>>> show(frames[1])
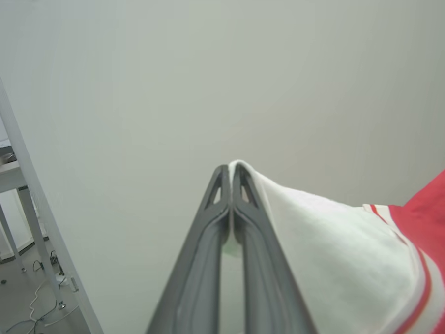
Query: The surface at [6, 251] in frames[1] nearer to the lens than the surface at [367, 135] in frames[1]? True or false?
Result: false
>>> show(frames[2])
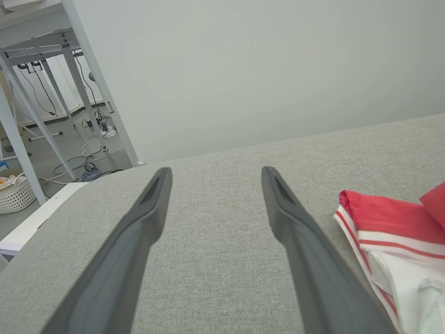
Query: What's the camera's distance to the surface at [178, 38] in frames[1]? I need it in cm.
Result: 45.5 cm
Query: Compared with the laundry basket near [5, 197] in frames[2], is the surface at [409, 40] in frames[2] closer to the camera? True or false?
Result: true
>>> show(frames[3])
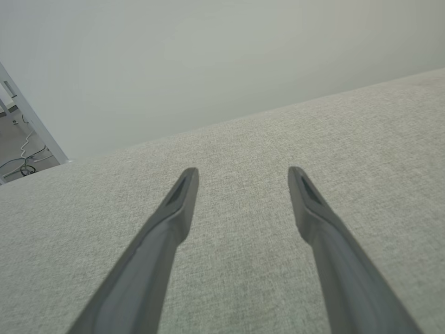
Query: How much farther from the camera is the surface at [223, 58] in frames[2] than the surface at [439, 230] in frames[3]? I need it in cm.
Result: 45.6 cm
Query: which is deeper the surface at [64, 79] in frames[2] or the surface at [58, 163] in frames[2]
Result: the surface at [64, 79] in frames[2]
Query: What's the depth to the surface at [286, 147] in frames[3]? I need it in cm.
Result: 21.4 cm
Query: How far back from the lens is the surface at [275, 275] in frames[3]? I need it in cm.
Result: 12.3 cm
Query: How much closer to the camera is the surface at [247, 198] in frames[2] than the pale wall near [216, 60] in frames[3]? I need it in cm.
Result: 17.1 cm
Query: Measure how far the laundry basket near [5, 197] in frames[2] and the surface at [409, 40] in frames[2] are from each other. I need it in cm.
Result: 167.0 cm
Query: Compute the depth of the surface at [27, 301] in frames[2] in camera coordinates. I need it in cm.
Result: 24.0 cm
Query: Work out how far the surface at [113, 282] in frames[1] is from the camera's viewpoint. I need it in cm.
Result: 56.9 cm
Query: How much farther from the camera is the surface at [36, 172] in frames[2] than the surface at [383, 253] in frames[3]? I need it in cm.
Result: 137.4 cm
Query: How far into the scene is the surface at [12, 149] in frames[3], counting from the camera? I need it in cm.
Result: 150.0 cm
